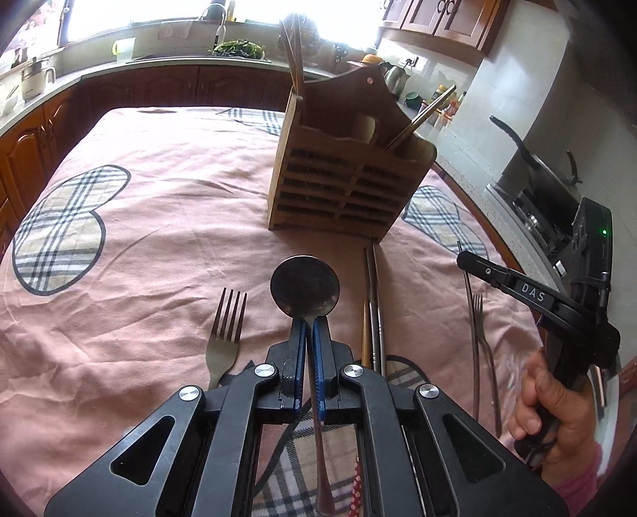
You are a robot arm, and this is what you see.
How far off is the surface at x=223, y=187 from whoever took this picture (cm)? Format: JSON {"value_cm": 27.5}
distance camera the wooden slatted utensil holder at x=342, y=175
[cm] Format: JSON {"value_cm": 21.5}
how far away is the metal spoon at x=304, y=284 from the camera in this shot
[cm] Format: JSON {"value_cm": 13.6}
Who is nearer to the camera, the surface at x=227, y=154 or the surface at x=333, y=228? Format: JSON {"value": "surface at x=333, y=228"}
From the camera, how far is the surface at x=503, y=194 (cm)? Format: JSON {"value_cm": 52.0}
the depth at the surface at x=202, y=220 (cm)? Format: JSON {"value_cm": 23.3}
